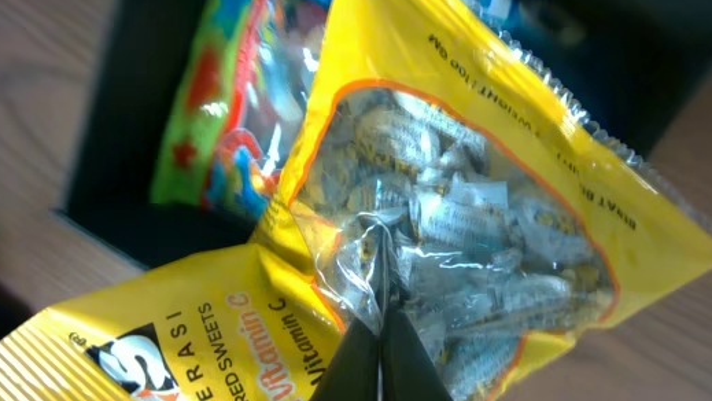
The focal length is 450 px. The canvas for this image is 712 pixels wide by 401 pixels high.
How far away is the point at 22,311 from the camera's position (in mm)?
351

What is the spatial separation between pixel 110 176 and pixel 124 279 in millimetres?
122

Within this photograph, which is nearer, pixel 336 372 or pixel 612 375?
pixel 336 372

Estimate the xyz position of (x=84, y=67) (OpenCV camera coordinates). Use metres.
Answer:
(-0.167, -0.082, 0.277)

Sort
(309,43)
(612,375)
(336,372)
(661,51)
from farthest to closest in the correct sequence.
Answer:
(612,375) → (309,43) → (661,51) → (336,372)

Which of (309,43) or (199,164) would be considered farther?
(199,164)

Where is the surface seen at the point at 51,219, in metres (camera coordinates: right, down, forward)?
(-0.212, 0.013, 0.318)

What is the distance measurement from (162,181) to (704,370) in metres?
0.295

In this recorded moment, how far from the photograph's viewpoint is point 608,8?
14.4cm

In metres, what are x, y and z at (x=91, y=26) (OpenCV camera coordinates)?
(-0.159, -0.104, 0.268)

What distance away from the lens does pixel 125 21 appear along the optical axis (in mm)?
176

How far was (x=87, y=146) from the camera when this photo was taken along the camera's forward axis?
0.637 feet

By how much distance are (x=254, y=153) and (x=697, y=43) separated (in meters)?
0.189

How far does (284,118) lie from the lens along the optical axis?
219 millimetres

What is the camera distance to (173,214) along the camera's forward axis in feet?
0.777

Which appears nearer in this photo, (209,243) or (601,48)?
(601,48)

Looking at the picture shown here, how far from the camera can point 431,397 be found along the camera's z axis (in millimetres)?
61

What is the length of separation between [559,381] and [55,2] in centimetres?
36.7

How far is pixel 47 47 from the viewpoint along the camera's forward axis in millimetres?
281

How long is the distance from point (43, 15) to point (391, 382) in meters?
0.321

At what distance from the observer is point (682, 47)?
0.458 ft

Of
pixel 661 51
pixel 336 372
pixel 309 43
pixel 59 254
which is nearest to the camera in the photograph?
pixel 336 372

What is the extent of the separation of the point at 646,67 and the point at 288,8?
154 mm
